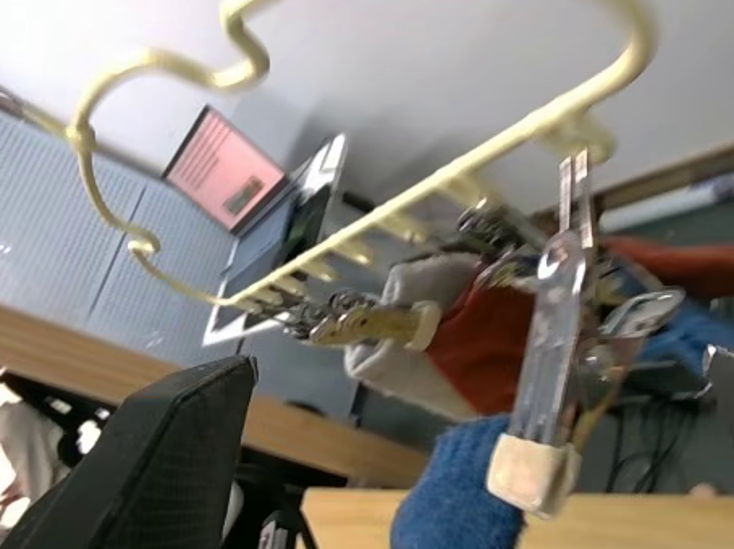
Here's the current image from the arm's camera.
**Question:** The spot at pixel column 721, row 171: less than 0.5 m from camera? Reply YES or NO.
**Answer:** NO.

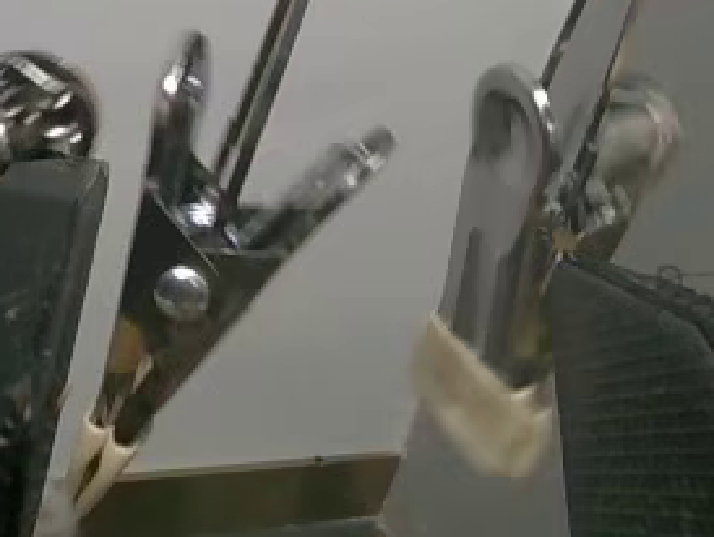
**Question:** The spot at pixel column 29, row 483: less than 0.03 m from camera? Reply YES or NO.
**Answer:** NO.

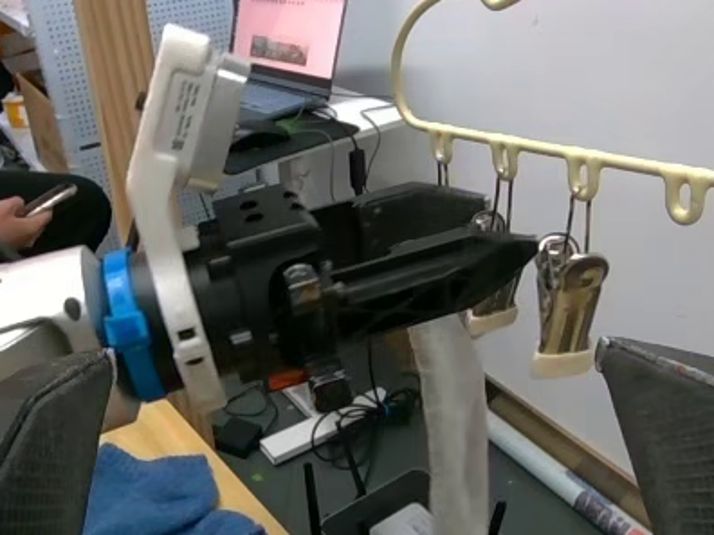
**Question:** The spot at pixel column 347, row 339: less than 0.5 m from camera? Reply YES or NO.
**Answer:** YES.

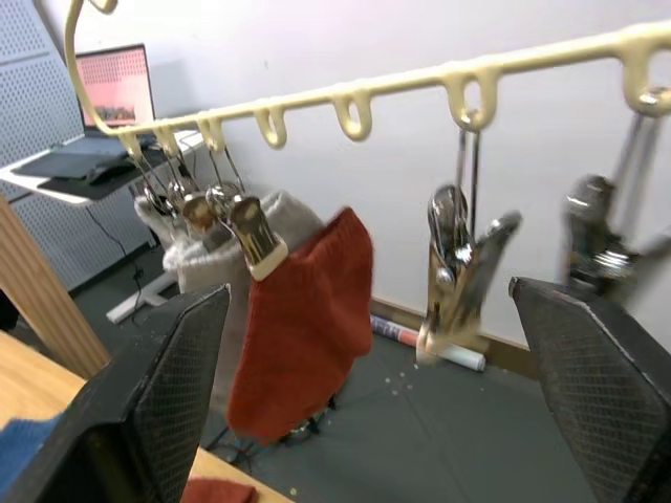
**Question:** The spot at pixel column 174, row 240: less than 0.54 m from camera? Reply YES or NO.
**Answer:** YES.

